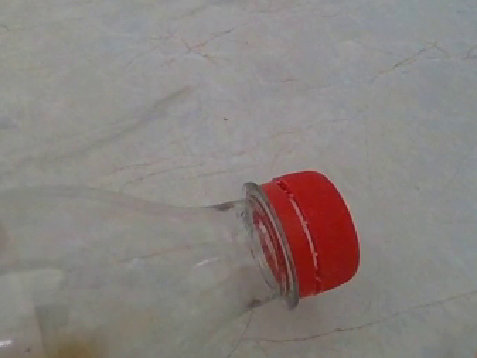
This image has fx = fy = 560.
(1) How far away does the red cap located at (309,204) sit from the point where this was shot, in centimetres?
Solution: 13 cm
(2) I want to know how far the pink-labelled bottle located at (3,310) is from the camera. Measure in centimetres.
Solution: 11 cm
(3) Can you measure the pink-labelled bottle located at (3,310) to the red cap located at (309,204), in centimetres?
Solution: 7 cm
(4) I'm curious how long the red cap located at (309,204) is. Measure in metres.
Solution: 0.03 m
